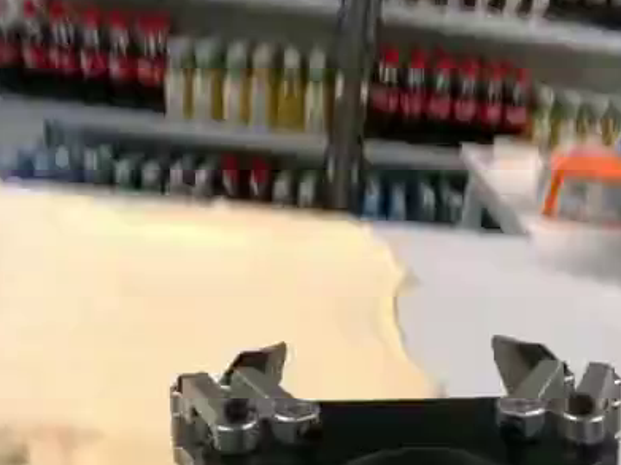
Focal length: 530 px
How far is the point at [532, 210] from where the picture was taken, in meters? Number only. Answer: 0.597
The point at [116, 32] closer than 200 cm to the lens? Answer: yes
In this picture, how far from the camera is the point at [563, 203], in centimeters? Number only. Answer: 62.2
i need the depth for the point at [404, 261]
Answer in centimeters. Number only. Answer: 46.6
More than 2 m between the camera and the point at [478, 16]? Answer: no
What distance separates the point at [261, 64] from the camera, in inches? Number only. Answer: 51.7
